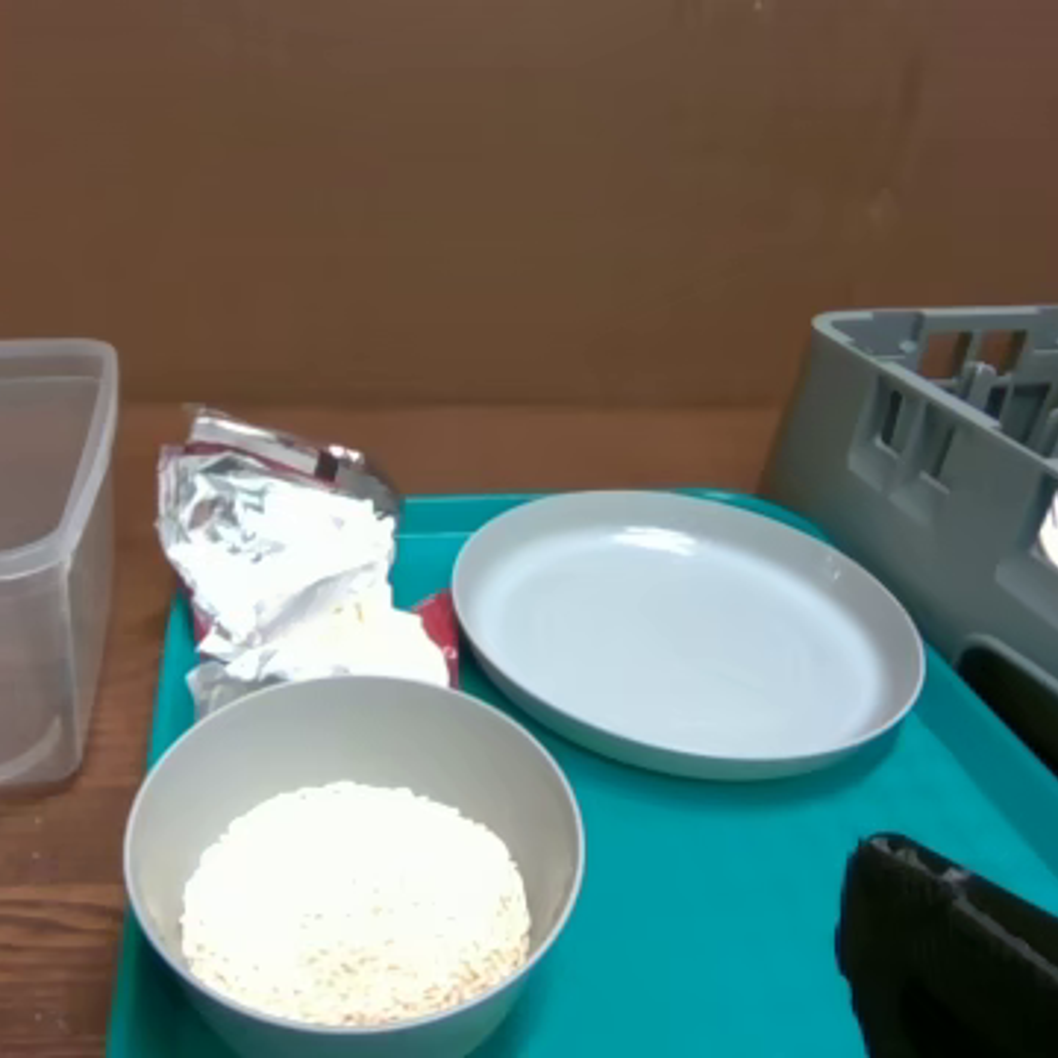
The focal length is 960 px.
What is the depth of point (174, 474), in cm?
38.0
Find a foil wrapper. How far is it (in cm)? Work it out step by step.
Location: (280, 509)
Opposite edges: (181, 574), (394, 530)
Apparent span = sqrt((394 - 181)^2 + (574 - 530)^2) = 217 px
Physical span ≈ 8.6 cm
Distance = focal length * physical span / apparent span = 960 * 8.6 / 217 = 38.0 cm
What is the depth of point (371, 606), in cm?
35.3
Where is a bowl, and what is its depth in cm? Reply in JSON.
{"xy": [365, 730], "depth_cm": 30.3}
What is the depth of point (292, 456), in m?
0.40
